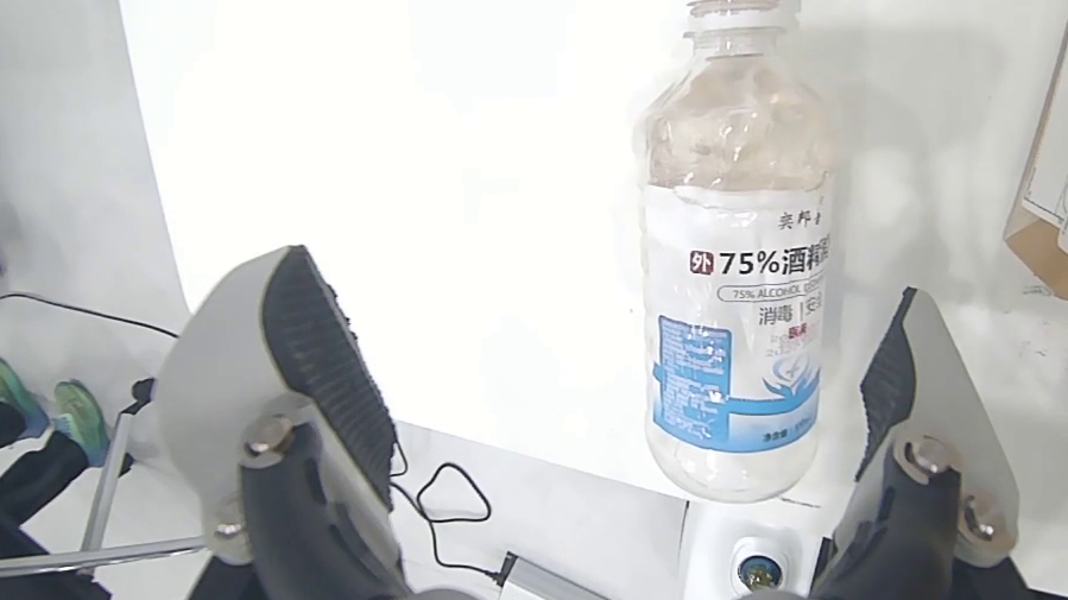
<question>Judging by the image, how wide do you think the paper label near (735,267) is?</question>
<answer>~5.5 centimetres</answer>
